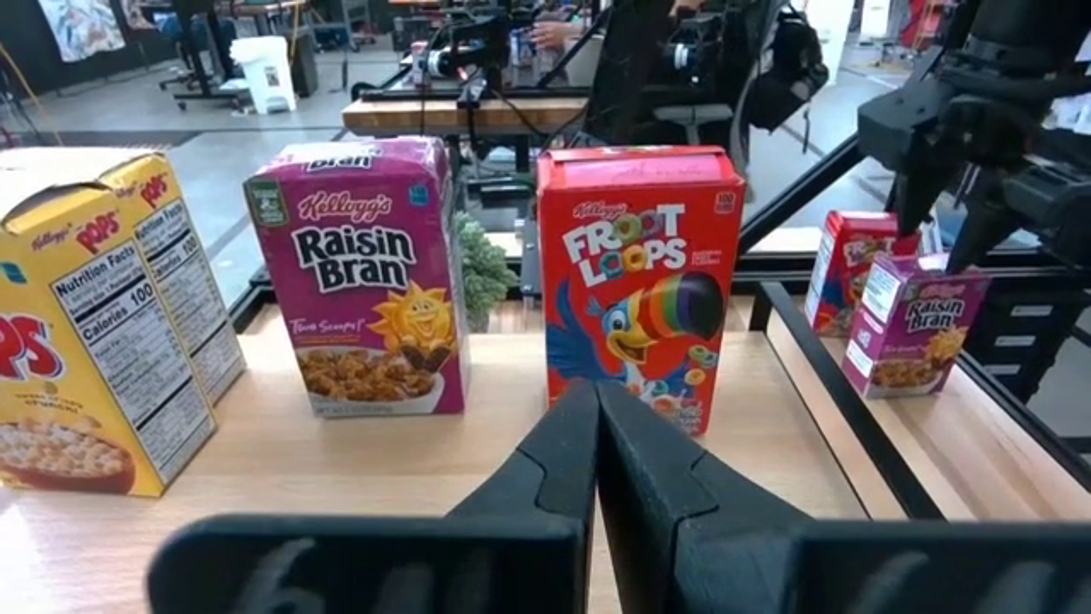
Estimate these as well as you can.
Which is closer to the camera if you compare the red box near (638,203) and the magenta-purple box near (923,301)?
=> The red box
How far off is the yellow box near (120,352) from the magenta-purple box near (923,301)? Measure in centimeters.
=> ~52.4 cm
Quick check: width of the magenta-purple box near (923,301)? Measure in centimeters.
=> ~8.8 cm
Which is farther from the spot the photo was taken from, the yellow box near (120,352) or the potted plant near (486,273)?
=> The potted plant
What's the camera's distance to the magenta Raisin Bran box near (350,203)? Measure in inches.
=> ~8.3 in
